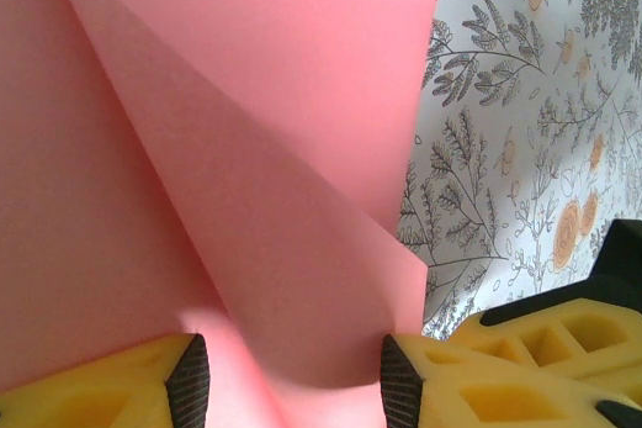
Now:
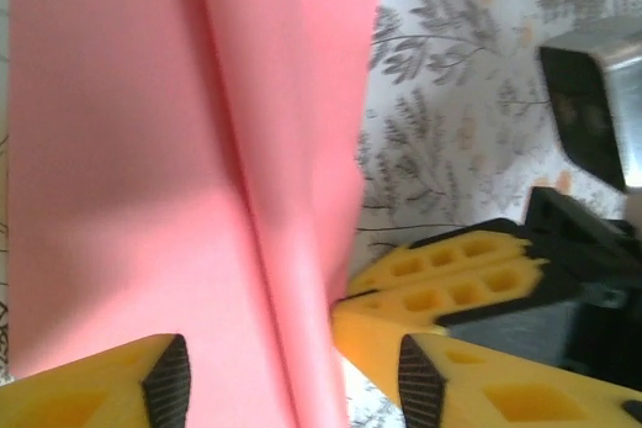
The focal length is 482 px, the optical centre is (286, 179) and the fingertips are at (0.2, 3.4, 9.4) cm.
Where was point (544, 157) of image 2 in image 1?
[575, 179]
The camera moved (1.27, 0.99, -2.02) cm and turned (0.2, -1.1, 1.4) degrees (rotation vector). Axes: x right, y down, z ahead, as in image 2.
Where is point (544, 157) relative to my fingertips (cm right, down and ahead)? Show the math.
Match in image 1: (575, 179)
Lens distortion: small
Without the rotation = (575, 179) rotated by (-0.2, 1.1, -1.4) degrees = (588, 173)
Parallax in x = 588 - 544 = 44 px
Pixels from centre = 588 - 286 = 302 px
Depth = (focal length · move right - pixels from centre · move ahead) / parallax = (482 · 1.27 - 302 · (-2.02)) / 44 = (612.14 - (-610.04)) / 44 = 1222.18 / 44 = 27.8 cm
Right of the camera ≈ 15.1 cm
Down from the camera ≈ -1.3 cm
From the fingertips = (right, down, depth) - fingertips = (15.1, -1.3, 27.8) - (0.2, 3.4, 9.4) = (14.9, -4.7, 18.4) cm
Between the fingers? no
